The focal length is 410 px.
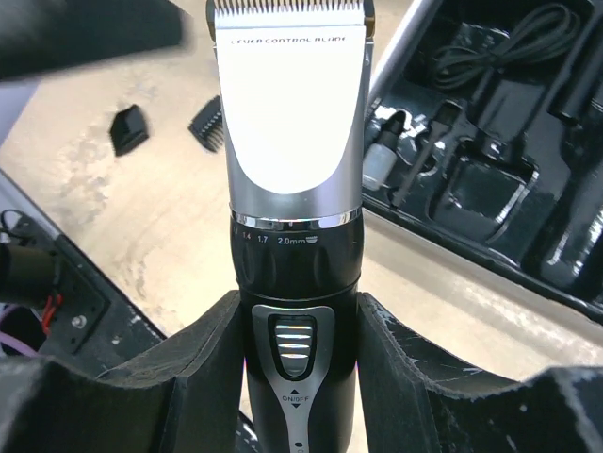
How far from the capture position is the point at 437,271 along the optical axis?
316mm

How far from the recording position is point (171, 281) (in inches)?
16.43

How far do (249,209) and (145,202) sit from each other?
1.255ft

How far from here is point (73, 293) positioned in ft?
1.486

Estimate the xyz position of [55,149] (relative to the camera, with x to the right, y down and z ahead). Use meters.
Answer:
(-0.325, -0.101, 0.542)

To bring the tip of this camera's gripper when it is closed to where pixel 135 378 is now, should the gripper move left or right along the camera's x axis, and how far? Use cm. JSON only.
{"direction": "left", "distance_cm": 2.8}

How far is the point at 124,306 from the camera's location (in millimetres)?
429

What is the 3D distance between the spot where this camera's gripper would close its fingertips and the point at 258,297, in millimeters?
35

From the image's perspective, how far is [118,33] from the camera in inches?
5.61

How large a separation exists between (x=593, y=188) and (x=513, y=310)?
98 mm

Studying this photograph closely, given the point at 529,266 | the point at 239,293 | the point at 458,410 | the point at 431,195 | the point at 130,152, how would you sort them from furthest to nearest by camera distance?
the point at 130,152
the point at 431,195
the point at 529,266
the point at 239,293
the point at 458,410

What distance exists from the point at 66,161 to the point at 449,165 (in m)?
0.475

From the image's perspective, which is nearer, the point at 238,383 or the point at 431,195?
the point at 238,383

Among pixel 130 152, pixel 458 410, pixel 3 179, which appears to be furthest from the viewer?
pixel 3 179

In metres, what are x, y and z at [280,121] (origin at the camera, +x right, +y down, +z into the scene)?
(-0.005, -0.026, 0.102)

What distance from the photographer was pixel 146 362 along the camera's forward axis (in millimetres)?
80

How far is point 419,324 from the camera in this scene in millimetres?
313

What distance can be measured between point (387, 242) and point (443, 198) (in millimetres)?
70

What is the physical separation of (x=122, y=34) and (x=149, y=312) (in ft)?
1.084

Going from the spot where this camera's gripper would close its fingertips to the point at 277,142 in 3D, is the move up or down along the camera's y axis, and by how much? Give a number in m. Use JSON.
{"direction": "up", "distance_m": 0.049}

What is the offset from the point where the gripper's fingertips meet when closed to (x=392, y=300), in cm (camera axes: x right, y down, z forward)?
(7.2, 3.1, 17.7)

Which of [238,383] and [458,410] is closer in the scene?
[458,410]

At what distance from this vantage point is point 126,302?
0.432 metres

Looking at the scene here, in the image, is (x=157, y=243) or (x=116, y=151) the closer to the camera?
(x=157, y=243)

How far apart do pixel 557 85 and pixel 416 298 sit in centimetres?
17.6

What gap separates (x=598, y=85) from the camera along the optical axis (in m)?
0.257

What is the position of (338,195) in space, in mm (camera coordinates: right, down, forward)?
(10, -8, 108)
